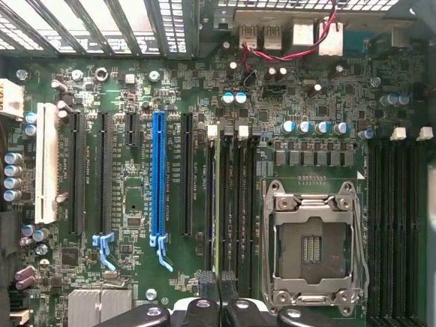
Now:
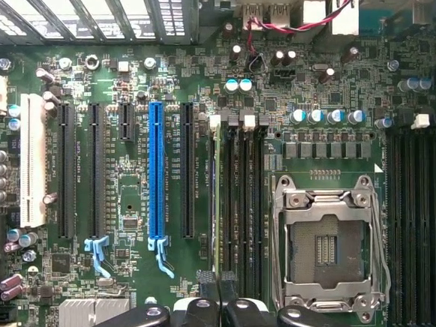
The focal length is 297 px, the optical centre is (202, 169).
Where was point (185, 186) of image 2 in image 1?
[184, 188]
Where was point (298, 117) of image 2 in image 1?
[288, 128]
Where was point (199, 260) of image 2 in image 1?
[195, 256]
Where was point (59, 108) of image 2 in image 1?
[71, 116]
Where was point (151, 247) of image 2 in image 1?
[153, 244]
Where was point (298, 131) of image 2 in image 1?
[288, 140]
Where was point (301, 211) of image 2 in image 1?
[289, 213]
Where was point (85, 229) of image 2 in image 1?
[93, 226]
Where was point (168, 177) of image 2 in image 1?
[169, 180]
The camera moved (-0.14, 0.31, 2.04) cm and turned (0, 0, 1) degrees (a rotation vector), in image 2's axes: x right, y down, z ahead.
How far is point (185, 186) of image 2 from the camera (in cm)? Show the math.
In image 1: (184, 188)
Lens distortion: small
Without the rotation = (184, 188) rotated by (0, 0, -1) degrees = (184, 188)
Shift in y = 188 − 186 = 2 px, too small to triangulate
Depth ≈ 20.1 cm
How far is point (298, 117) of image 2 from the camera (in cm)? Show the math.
In image 1: (288, 128)
Lens distortion: small
Without the rotation = (288, 128) rotated by (0, 0, -1) degrees = (287, 127)
Shift in x = 287 − 298 = -11 px
Pixels from centre = 287 − 202 = 85 px
Depth = (focal length × move right − pixels from centre × move ahead) / shift = (297 × (-0.14) − 85 × 2.04) / (-11) = (-41.58 − 173.4) / (-11) = -214.98 / (-11) = 19.5 cm
